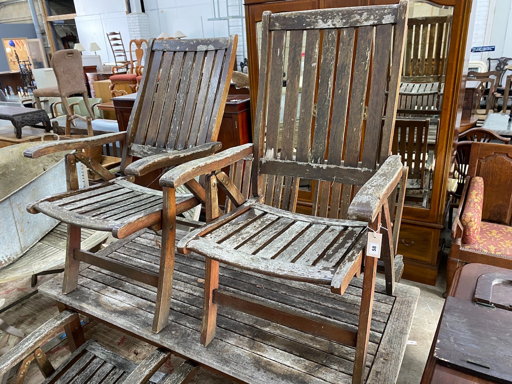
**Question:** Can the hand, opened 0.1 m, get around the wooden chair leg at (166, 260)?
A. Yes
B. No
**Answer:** A

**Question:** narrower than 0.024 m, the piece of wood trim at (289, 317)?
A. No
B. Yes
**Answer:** A

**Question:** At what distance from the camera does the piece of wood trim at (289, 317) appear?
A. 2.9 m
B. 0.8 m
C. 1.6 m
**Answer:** C

